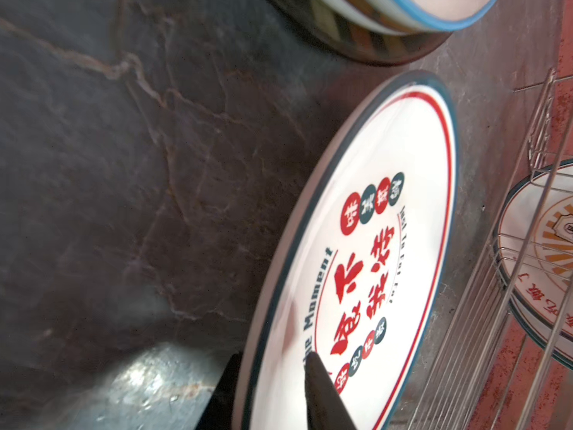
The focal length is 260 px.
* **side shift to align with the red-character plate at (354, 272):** 42 millimeters to the right
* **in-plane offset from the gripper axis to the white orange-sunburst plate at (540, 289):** 264 millimeters to the right and 85 millimeters down
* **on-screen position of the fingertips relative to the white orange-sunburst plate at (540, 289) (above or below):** below
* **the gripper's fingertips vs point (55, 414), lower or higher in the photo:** higher
